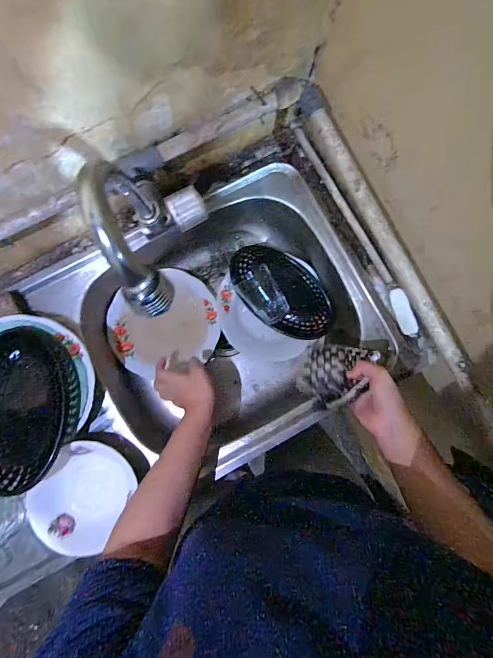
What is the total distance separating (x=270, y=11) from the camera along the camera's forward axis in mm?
375

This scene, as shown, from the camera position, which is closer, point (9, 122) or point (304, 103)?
point (9, 122)

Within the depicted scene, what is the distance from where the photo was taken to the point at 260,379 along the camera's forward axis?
27.17 inches

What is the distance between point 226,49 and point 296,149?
23.3 cm

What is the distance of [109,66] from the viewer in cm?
33.7

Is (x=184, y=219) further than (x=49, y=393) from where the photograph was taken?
No

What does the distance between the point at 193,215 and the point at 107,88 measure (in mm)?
150

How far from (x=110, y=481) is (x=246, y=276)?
412 mm

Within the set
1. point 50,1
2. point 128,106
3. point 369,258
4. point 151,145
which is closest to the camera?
point 50,1

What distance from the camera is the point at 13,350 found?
50.7cm

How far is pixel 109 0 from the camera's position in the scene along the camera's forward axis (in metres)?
0.285

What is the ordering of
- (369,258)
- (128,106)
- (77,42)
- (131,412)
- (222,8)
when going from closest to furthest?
(77,42), (222,8), (128,106), (369,258), (131,412)

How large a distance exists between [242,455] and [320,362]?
0.646 ft

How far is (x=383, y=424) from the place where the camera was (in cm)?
44.1

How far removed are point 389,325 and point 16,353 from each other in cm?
57.5

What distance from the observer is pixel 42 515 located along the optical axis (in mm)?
498

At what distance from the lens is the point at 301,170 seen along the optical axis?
0.595 meters

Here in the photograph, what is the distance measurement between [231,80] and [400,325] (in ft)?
1.402

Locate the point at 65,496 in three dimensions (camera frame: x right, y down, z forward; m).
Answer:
(-0.269, 0.248, 0.518)

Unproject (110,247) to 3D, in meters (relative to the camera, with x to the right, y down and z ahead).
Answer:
(-0.083, -0.050, 0.214)

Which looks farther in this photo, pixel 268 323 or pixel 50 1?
pixel 268 323

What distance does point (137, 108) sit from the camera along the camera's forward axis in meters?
0.399

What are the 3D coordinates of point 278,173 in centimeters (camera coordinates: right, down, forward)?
(5.3, -26.1, 58.6)
